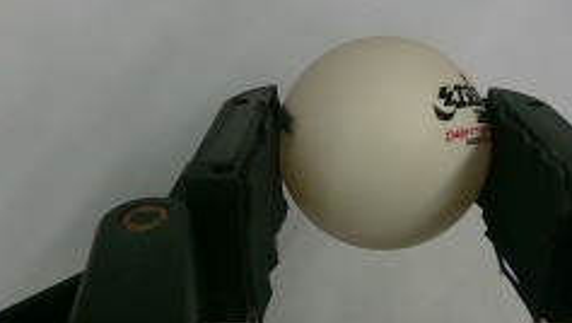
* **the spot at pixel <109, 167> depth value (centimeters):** 18.2
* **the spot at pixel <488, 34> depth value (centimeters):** 18.7
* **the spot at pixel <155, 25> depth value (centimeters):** 18.8
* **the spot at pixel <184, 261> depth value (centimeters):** 6.5
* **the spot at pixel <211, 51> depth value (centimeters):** 18.6
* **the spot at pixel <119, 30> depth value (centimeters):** 18.7
